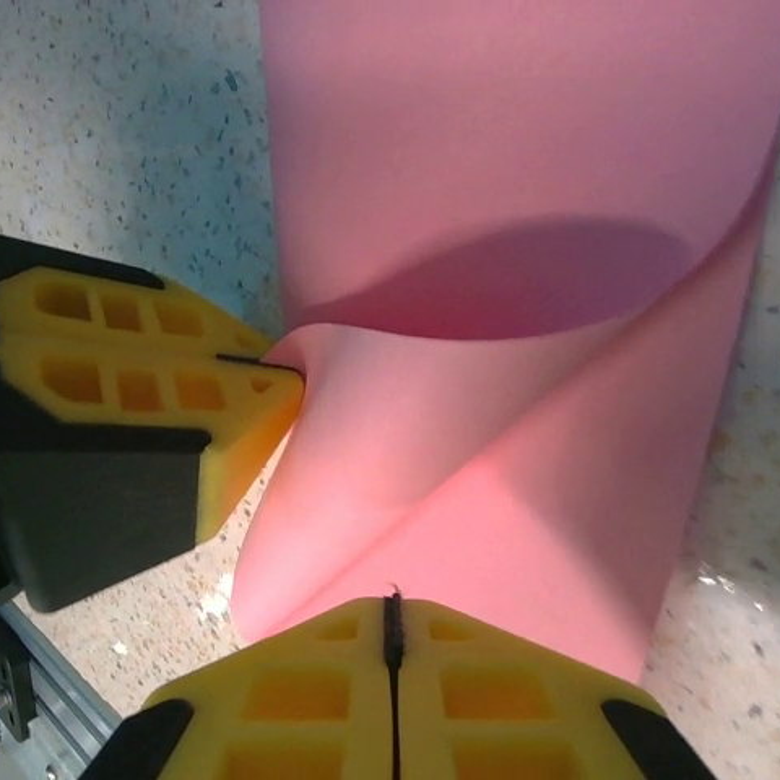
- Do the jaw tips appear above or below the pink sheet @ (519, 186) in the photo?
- Below.
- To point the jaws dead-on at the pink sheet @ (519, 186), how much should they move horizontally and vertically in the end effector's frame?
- 2.0 centimetres to the right, 5.7 centimetres up.
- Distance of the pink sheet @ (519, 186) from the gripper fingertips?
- 7.3 centimetres.
